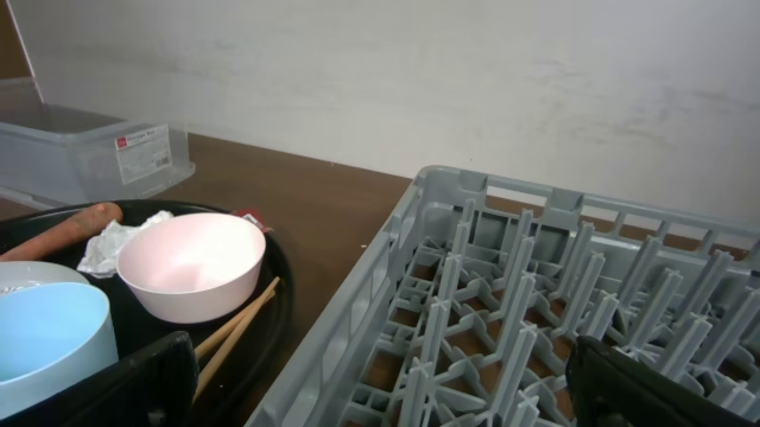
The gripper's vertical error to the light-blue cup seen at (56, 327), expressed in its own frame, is 9.5 cm down.
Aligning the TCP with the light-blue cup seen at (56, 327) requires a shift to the left.
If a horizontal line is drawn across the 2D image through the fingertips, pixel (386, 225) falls above it.
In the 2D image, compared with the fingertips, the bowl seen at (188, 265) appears higher.
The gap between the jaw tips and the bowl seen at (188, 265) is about 33.9 cm.
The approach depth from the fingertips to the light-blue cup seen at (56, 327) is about 11.5 cm.
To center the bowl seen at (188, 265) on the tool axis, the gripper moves 18.7 cm left and 13.3 cm down.
